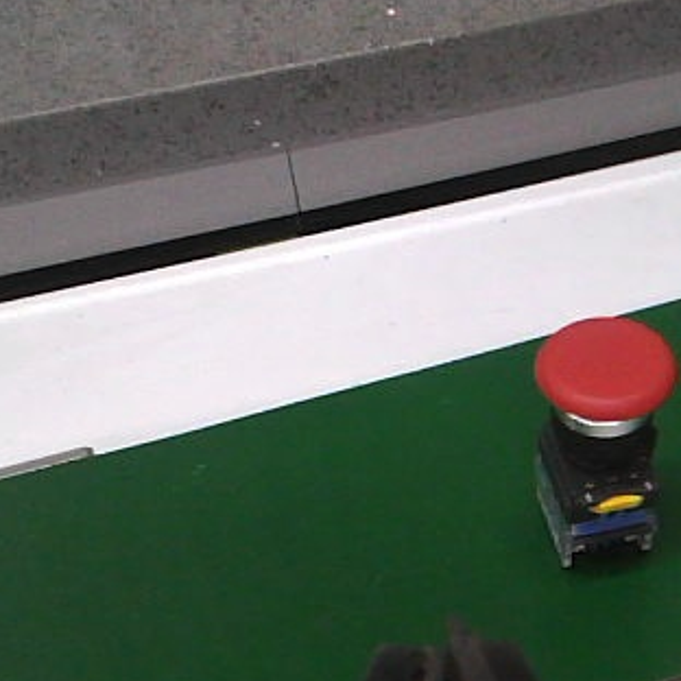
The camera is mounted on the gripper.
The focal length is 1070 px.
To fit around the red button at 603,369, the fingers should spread 3.7 cm.
